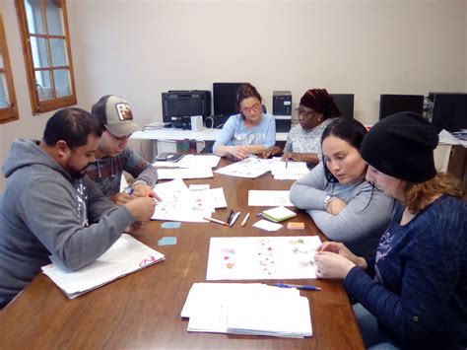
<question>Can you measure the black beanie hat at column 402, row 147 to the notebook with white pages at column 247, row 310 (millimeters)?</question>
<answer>approximately 627 millimeters</answer>
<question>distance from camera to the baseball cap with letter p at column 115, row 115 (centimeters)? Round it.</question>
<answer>approximately 210 centimeters</answer>
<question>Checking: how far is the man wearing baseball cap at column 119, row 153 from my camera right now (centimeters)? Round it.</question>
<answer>approximately 233 centimeters</answer>
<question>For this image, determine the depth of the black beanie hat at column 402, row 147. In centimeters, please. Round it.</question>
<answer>approximately 142 centimeters</answer>
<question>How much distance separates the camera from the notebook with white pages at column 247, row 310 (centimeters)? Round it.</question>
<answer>approximately 140 centimeters</answer>
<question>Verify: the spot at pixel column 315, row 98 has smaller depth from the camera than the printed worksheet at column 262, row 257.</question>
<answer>no</answer>
